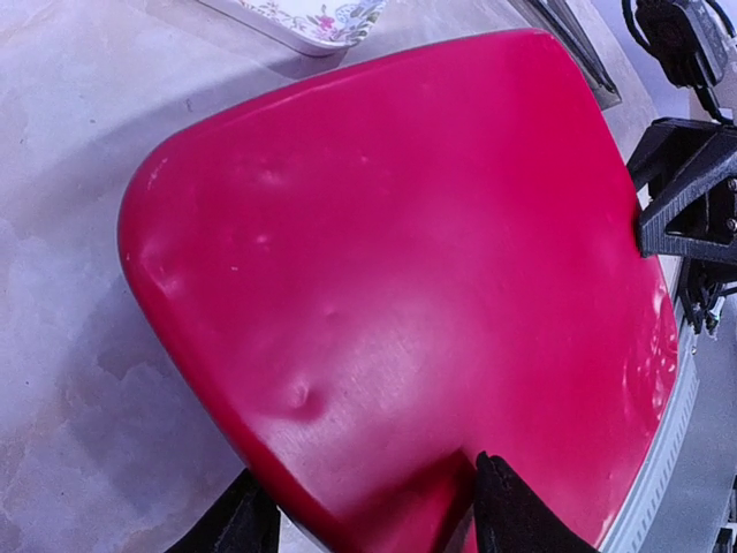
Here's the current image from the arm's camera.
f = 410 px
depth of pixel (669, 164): 7.3 inches
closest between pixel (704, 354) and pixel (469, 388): pixel (469, 388)
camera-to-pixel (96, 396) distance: 4.1 inches
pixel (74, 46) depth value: 4.4 inches
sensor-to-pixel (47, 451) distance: 3.6 inches
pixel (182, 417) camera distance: 4.6 inches
